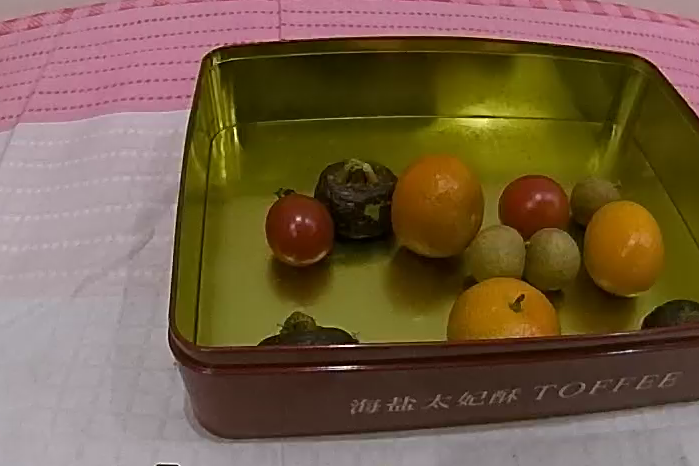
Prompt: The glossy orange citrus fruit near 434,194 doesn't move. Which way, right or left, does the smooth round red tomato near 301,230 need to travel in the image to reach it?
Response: right

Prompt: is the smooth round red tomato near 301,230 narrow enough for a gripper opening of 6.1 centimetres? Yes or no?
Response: yes

